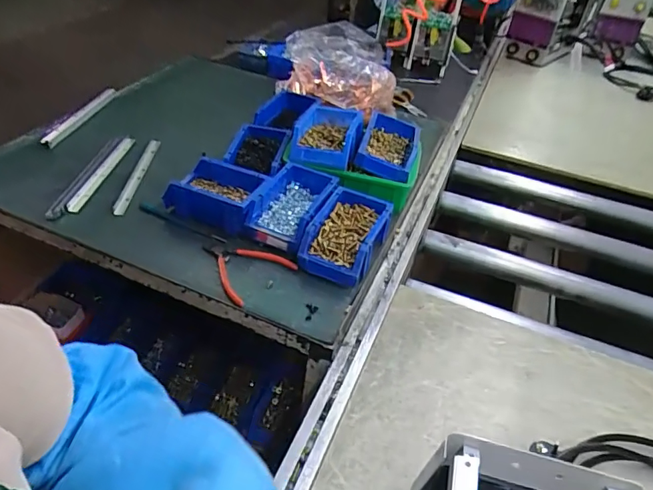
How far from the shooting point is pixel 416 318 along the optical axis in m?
0.74

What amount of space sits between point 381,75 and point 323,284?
0.63 meters

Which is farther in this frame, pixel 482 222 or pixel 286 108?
pixel 286 108

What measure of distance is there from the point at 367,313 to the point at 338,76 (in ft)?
2.12

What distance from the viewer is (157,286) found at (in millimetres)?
736

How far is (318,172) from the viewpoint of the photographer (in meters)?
0.86

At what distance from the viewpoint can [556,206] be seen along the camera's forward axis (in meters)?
1.12

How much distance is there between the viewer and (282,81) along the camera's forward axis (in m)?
1.23

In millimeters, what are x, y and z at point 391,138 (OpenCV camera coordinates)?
(129, -210, 944)

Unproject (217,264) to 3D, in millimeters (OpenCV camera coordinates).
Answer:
(-173, 30, 756)

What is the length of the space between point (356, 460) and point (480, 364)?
23.3cm

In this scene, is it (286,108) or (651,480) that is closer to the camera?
(651,480)

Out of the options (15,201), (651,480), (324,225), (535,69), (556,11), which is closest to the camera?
(651,480)

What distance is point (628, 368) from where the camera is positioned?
69.2cm

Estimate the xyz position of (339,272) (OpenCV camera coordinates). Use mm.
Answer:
(20, 41, 722)

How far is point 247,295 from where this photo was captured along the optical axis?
0.71m

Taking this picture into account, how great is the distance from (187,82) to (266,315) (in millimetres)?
876

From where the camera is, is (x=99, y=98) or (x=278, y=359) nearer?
(x=278, y=359)

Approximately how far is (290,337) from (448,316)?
0.25 meters

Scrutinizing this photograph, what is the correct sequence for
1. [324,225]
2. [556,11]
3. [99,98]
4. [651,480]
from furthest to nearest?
[556,11], [99,98], [324,225], [651,480]

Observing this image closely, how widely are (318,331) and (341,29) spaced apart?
2.498 ft

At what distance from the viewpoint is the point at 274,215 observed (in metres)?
0.81

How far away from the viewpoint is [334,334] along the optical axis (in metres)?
0.67
